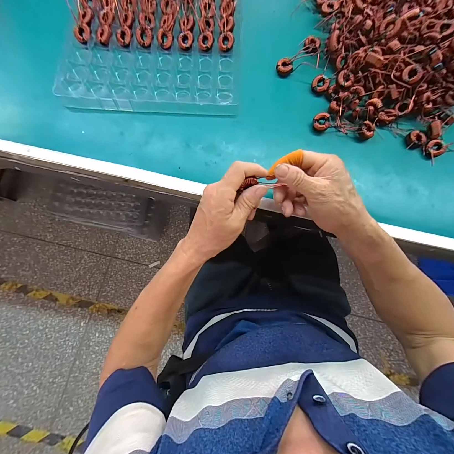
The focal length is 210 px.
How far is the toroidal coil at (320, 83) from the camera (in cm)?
34.9
